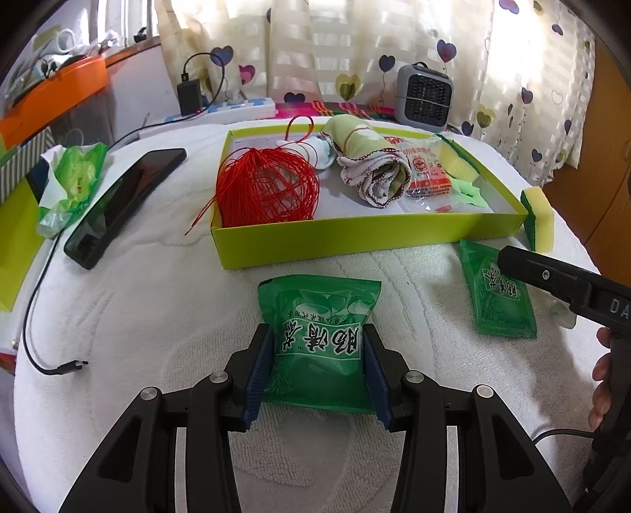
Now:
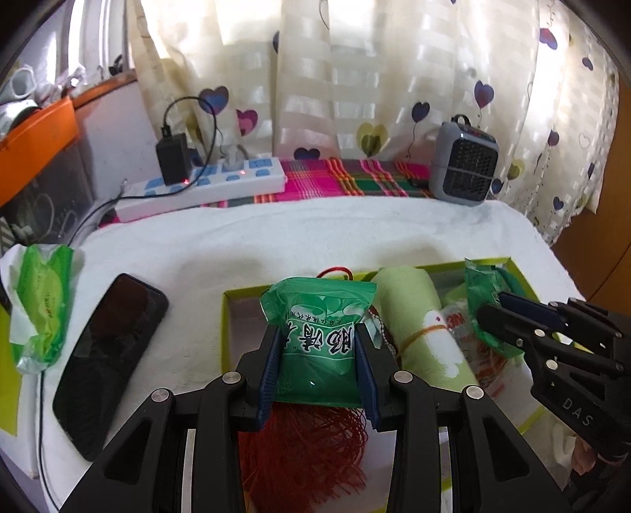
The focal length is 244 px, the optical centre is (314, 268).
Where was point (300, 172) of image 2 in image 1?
[289, 109]
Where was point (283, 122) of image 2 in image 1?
[275, 72]
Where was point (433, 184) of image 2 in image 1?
[397, 112]
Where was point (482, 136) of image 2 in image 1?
[436, 74]
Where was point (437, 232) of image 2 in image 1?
hidden
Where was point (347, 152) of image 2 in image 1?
[328, 97]
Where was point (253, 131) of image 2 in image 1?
[251, 81]
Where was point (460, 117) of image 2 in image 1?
[419, 63]
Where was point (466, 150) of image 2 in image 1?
[421, 84]
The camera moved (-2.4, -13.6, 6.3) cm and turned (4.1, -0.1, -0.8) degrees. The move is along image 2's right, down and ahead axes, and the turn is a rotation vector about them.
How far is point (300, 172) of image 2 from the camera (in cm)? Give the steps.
Match in image 1: (289, 109)
Lens distortion: too large to triangulate
Depth by eye ≈ 37.0 cm
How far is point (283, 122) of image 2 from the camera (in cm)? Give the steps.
Match in image 1: (275, 72)
Lens distortion: too large to triangulate
Depth by eye ≈ 33.5 cm
